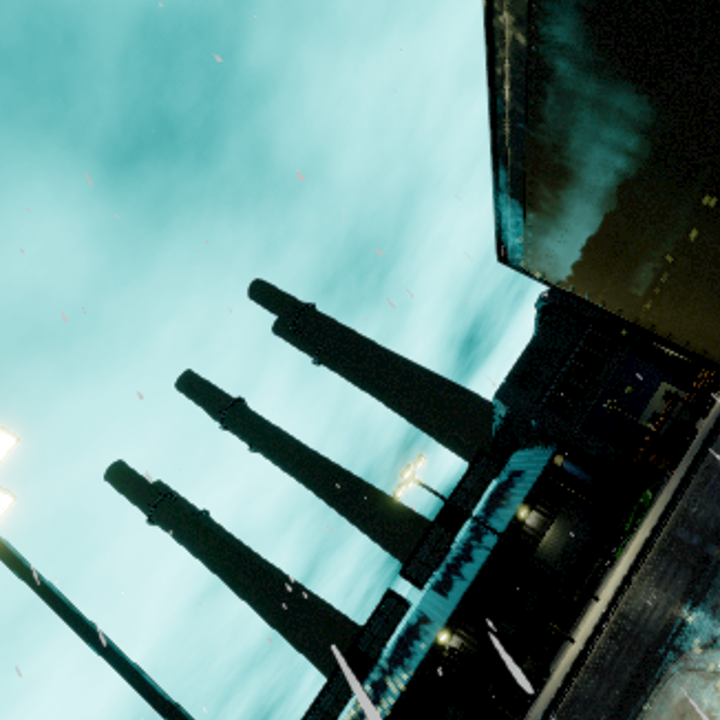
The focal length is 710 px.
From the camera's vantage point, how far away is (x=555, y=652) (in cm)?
3939

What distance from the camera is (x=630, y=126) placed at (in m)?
3.40

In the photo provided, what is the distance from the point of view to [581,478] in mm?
46776

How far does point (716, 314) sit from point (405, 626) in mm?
44743

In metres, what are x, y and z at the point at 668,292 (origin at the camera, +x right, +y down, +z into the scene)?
(1.90, -0.42, 4.46)

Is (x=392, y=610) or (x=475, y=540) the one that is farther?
(x=392, y=610)

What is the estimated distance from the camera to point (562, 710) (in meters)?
23.7

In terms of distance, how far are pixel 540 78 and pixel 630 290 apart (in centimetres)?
178

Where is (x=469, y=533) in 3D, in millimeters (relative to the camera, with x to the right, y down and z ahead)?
(7061, 11303, 46391)

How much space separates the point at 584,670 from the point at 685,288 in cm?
2346

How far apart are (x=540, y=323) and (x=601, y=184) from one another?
44488 mm

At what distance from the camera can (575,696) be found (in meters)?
22.5

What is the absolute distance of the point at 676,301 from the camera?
14.7 ft

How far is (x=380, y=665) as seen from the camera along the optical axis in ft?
147

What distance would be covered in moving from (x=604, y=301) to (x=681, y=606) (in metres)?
12.7

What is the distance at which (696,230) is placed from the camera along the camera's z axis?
3.78m

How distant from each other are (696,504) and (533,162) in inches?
821

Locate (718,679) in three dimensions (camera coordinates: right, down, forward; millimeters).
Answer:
(4404, 3930, 8887)

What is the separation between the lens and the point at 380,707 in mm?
40034
